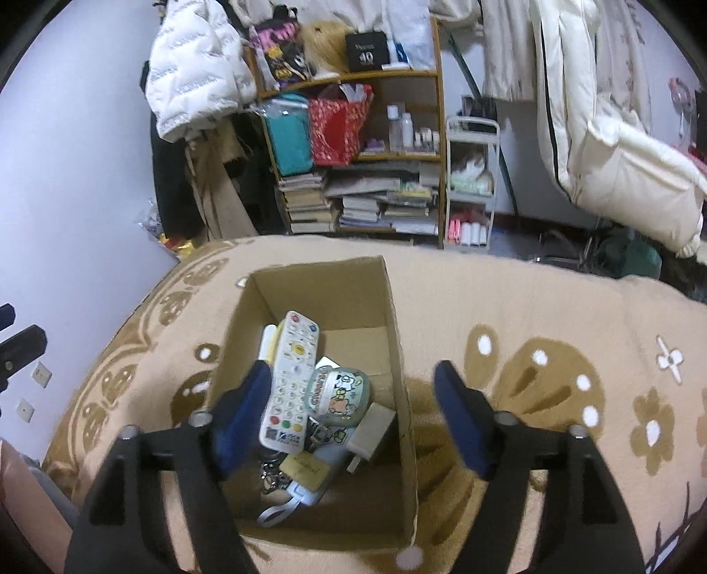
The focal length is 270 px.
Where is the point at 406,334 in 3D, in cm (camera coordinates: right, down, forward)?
(6.6, 5.2, 33.4)

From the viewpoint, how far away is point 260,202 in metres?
1.217

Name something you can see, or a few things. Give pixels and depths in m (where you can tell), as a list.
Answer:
- white remote (289, 384): 0.239 m
- cartoon pouch (338, 397): 0.223 m
- charger (371, 434): 0.207 m
- beige patterned blanket (553, 308): 0.322 m
- cardboard box (389, 308)

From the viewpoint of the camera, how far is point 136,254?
987mm

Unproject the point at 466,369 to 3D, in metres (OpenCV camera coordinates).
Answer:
(0.129, 0.088, 0.284)

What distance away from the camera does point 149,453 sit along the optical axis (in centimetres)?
5.3

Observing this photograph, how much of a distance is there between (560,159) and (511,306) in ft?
1.664

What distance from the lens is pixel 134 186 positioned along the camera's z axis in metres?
0.888

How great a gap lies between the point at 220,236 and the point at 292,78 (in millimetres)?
781

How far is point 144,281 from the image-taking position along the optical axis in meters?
1.062

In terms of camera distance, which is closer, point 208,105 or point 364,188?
point 208,105

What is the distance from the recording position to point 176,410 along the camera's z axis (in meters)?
0.279

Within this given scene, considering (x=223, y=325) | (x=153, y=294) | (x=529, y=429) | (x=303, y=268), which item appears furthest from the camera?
(x=153, y=294)

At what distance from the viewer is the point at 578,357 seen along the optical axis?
25.3 cm

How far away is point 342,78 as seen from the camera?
74.7 cm

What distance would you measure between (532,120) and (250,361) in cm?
132.3

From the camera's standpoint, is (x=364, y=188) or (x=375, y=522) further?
(x=364, y=188)

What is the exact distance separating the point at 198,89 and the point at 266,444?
947 mm
